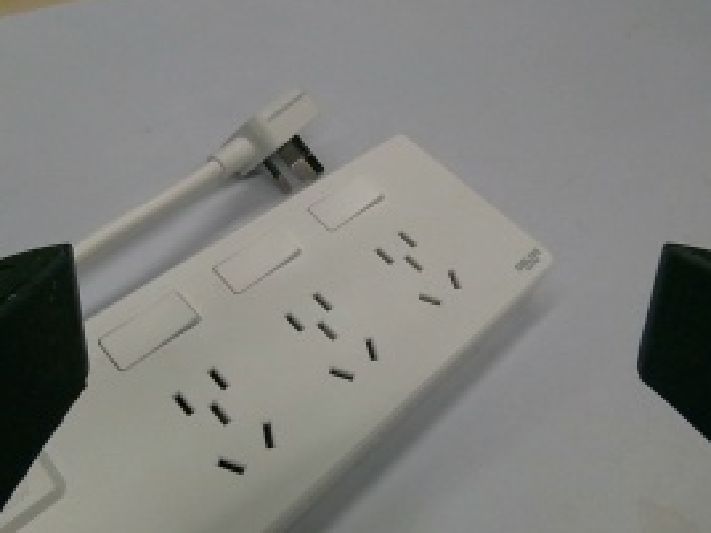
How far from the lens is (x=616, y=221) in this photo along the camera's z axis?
0.899 ft

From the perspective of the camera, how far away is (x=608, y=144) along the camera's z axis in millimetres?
305

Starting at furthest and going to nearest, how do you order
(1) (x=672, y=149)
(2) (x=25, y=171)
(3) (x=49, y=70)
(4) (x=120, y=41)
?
(1) (x=672, y=149) > (4) (x=120, y=41) > (3) (x=49, y=70) > (2) (x=25, y=171)

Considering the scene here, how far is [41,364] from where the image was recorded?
0.246 feet

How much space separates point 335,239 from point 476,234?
5.4 cm

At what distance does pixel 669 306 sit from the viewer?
0.294 feet

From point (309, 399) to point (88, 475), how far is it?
0.064 meters

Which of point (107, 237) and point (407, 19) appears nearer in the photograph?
point (107, 237)

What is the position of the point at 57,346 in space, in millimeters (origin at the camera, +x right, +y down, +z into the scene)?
(-42, 11, 79)

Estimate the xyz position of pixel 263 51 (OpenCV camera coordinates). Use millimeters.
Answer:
(-49, -115, 304)

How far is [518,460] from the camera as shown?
0.202 meters

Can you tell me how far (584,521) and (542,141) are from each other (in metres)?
0.180

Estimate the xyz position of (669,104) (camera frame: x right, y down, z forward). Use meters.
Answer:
(0.180, -0.093, 0.338)

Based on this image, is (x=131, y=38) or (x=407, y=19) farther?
(x=407, y=19)

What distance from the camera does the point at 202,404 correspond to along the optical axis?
168 mm

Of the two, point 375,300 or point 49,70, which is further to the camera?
point 49,70

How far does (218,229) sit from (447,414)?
115 mm

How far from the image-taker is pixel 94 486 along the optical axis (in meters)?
0.150

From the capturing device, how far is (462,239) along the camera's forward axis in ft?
0.719

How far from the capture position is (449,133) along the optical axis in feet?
0.941

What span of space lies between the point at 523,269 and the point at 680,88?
21.5 centimetres

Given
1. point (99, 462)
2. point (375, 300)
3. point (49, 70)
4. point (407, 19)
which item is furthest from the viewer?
point (407, 19)

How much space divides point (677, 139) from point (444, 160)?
0.141m
